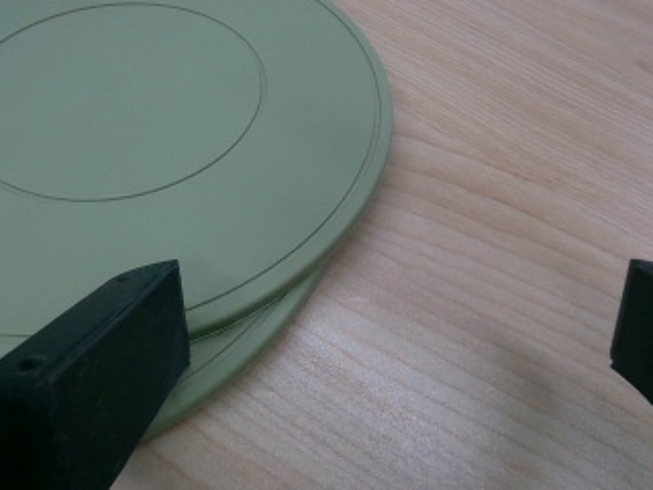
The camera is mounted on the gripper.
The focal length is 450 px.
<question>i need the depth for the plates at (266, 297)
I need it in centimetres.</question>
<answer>10.9 centimetres</answer>
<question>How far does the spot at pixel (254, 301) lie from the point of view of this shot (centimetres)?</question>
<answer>10.5 centimetres</answer>
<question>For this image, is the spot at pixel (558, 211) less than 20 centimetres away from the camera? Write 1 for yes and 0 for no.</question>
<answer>1</answer>
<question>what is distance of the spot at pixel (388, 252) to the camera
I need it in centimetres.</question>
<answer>12.8 centimetres</answer>
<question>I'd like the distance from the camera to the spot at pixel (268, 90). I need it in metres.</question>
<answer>0.122 metres</answer>
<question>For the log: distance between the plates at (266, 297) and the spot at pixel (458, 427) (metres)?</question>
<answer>0.056 metres</answer>
